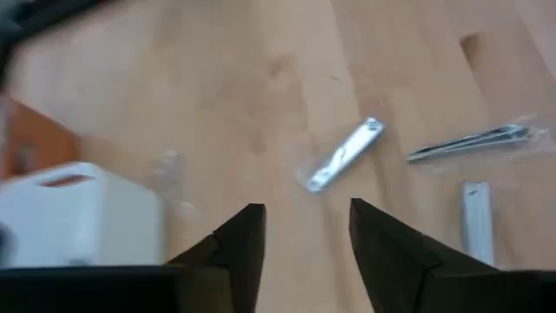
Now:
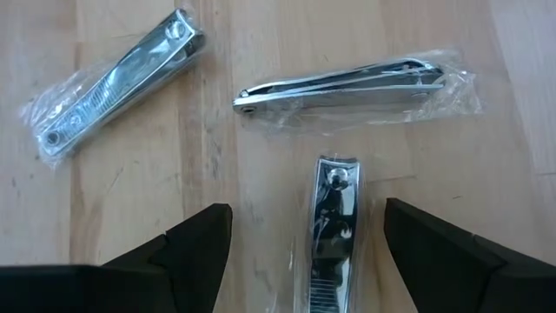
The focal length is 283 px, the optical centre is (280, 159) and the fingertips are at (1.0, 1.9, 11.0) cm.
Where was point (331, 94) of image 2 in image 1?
[463, 149]
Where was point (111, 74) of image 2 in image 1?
[338, 150]
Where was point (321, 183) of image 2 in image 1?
[465, 195]
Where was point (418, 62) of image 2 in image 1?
[512, 126]
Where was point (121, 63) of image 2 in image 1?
[341, 146]
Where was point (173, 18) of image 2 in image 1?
[367, 121]
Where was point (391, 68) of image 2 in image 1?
[496, 131]
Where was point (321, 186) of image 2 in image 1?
[466, 196]
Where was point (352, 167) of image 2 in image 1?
[482, 185]
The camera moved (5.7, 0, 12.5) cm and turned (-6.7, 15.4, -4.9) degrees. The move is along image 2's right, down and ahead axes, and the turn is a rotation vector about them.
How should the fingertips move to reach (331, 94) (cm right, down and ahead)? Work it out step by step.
Match in image 1: (463, 149)
Lens distortion: small
Without the rotation = (463, 149) rotated by (6.7, -15.4, 4.9) degrees = (372, 130)
Disparity in x = 372 − 331 = 41 px
Pixels from centre = 372 − 280 = 92 px
Depth = (focal length × move right − pixels from centre × move ahead) / disparity = (283 × 5.7 − 92 × 12.5) / 41 = (1613.1 − 1150) / 41 = 463.1 / 41 = 11.3 cm
Right of the camera = (x − centre x) × depth / focal length = (331 − 280) × 11.3 / 283 = 2.0 cm
Down from the camera = (y − centre y) × depth / focal length = (94 − 159) × 11.3 / 283 = -2.6 cm
Offset = (right, down, depth) − fingertips = (2.0, -2.6, 11.3) − (1.0, 1.9, 11.0) = (1.0, -4.5, 0.3) cm
Between the fingers? no
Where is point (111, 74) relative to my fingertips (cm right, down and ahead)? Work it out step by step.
Match in image 1: (338, 150)
Lens distortion: small
Without the rotation = (338, 150) rotated by (6.7, -15.4, 4.9) degrees = (263, 119)
Disparity in x = 263 − 111 = 152 px
Pixels from centre = 263 − 280 = -17 px
Depth = (focal length × move right − pixels from centre × move ahead) / disparity = (283 × 5.7 − (-17) × 12.5) / 152 = (1613.1 − (-212.5)) / 152 = 1825.6 / 152 = 12.0 cm
Right of the camera ≈ -7.3 cm
Down from the camera ≈ -3.7 cm
Offset = (right, down, depth) − fingertips = (-7.3, -3.7, 12.0) − (1.0, 1.9, 11.0) = (-8.3, -5.6, 1.0) cm
Between the fingers? no
